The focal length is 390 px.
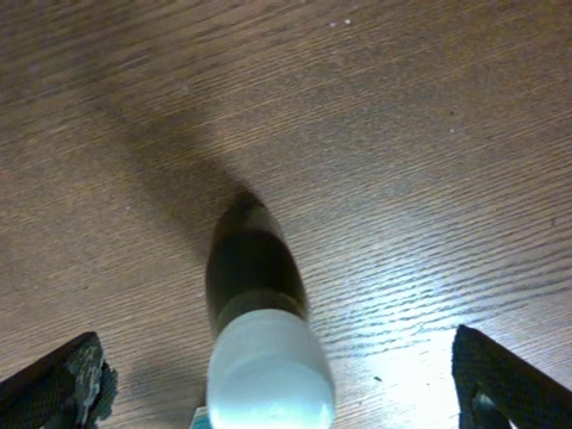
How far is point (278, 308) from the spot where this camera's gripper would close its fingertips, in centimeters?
1.2

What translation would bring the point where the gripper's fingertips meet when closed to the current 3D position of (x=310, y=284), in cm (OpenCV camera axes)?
(1.8, 0.2, 10.8)

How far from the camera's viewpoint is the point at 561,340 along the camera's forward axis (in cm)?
23.1

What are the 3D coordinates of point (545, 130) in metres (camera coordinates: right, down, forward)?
(0.130, -0.042, 0.200)

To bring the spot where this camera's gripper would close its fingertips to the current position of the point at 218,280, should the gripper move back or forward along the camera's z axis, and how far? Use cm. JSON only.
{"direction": "forward", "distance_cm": 3.1}

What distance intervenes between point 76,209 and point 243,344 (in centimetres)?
13.2

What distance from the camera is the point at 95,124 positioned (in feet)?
0.563

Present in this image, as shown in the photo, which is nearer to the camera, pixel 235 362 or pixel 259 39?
pixel 235 362

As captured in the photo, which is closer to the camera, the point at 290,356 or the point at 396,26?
the point at 290,356

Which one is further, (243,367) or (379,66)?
(379,66)

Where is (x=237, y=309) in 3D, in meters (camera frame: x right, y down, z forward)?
(-0.013, 0.025, 0.103)

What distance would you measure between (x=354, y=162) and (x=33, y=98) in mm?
151

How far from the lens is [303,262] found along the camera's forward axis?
199 millimetres

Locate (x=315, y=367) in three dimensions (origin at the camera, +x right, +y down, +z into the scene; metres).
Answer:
(0.006, 0.033, 0.085)

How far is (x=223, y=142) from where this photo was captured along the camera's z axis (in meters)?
0.181

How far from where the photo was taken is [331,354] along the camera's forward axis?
0.213 metres

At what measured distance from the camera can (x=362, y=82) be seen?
18.3cm

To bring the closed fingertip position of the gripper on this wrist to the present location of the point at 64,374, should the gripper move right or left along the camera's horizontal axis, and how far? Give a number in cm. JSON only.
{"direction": "left", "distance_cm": 3.9}

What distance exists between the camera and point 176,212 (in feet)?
0.608

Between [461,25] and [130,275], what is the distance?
199 mm

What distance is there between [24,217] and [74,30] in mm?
89

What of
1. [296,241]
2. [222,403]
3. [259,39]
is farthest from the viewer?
[296,241]

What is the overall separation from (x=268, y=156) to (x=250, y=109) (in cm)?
2.4

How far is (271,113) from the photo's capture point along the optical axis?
0.594 ft

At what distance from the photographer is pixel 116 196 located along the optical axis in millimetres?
180

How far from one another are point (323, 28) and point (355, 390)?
0.626 feet

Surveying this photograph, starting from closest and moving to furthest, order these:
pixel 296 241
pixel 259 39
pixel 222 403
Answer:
pixel 222 403 < pixel 259 39 < pixel 296 241
